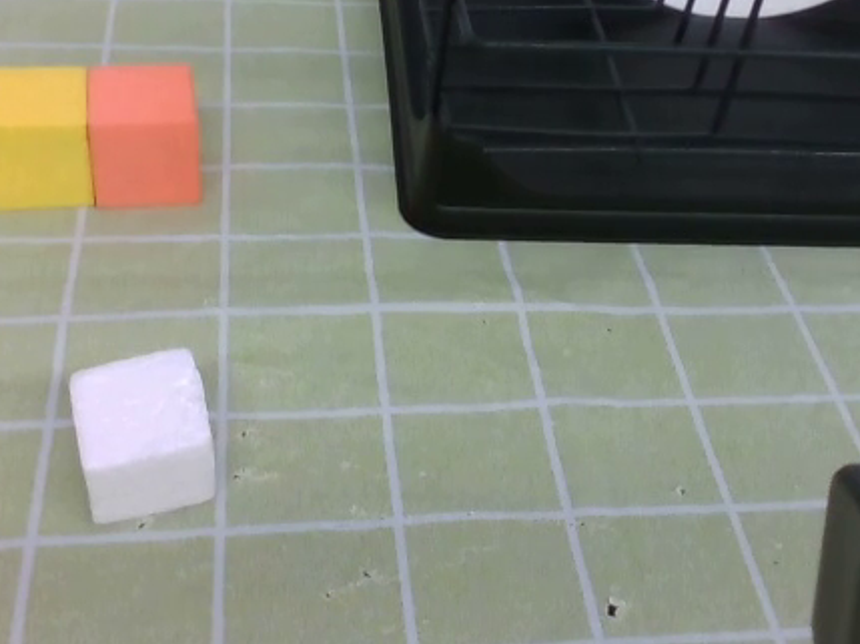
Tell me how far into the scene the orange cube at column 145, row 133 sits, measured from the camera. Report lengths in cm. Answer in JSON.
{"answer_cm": 41.1}
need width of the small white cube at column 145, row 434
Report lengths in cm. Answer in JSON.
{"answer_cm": 3.3}
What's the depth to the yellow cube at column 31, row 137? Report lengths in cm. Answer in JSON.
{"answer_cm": 40.5}
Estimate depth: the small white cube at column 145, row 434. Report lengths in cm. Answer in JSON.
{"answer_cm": 31.5}
